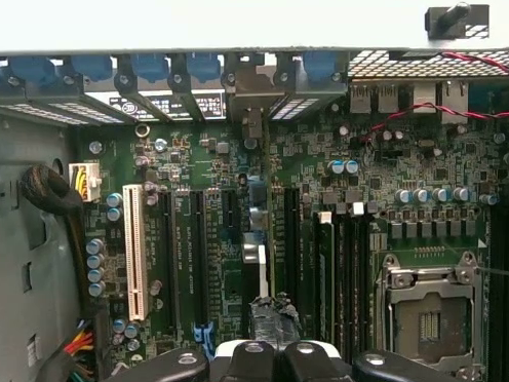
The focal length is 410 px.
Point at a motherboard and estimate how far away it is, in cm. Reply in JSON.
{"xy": [368, 223], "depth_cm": 27.0}
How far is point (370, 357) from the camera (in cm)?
10.4
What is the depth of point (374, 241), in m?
0.274
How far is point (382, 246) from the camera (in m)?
0.275
